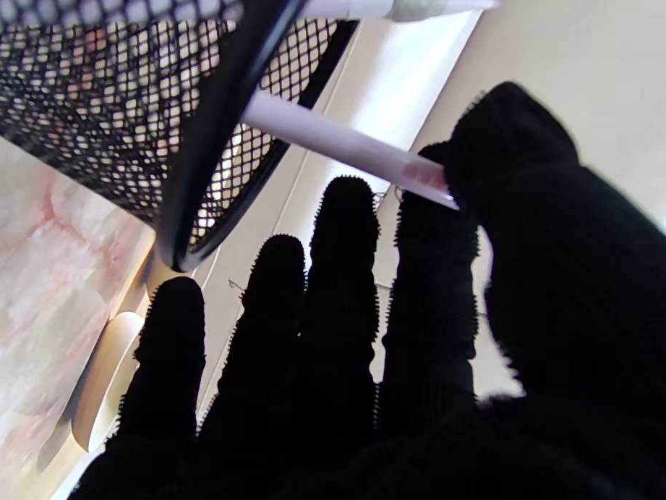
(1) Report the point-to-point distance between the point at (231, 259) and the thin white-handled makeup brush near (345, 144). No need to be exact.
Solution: That's roughly 31 cm.
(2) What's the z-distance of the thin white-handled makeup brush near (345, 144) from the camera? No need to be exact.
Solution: Looks like 9 cm.
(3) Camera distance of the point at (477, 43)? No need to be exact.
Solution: Close to 31 cm.
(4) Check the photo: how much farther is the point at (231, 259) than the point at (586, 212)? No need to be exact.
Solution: I'd say 32 cm.
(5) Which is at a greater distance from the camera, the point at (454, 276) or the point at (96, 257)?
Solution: The point at (96, 257) is further.
